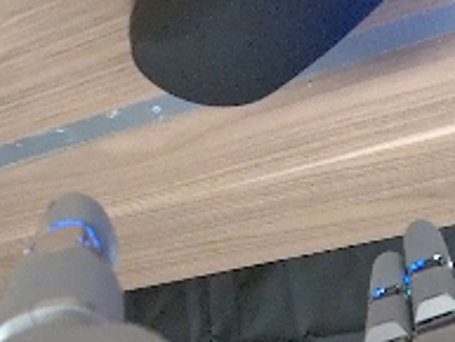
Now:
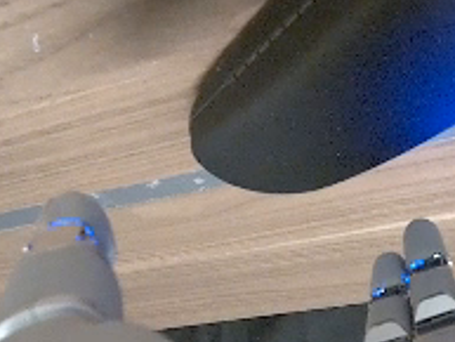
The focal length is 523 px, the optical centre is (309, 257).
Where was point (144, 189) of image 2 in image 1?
[106, 121]
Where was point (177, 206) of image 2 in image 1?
[140, 139]
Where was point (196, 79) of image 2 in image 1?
out of view
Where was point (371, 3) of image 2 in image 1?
out of view
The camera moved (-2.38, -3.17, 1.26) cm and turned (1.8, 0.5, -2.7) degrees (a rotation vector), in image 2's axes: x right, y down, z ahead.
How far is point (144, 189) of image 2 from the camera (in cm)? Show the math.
Match in image 1: (106, 121)
Lens distortion: small, but non-square pixels can throw off triangulation
Depth ≈ 27.3 cm
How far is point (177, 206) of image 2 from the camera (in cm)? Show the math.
Match in image 1: (140, 139)
Lens distortion: small, but non-square pixels can throw off triangulation
Depth ≈ 29.1 cm
